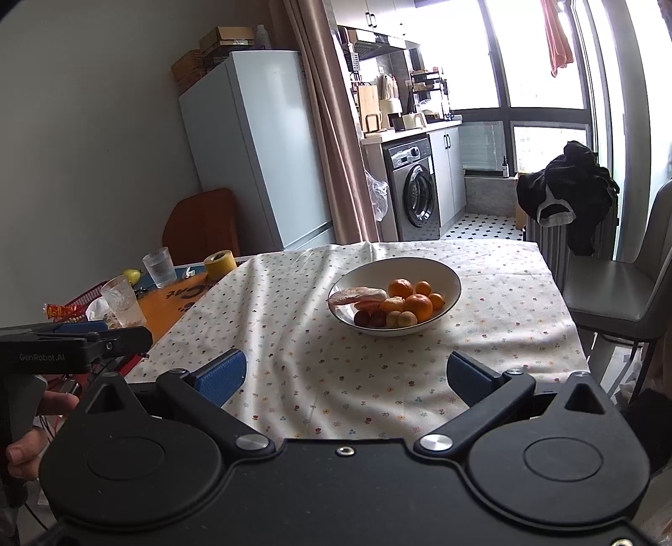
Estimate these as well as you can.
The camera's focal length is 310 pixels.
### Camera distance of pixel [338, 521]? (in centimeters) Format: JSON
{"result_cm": 3.7}

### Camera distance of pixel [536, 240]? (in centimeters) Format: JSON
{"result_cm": 117.9}

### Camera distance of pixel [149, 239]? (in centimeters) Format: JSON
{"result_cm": 129.9}

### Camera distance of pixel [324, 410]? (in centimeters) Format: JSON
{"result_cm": 33.8}

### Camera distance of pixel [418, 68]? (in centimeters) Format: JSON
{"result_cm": 248.5}

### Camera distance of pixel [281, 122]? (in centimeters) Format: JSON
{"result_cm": 116.7}

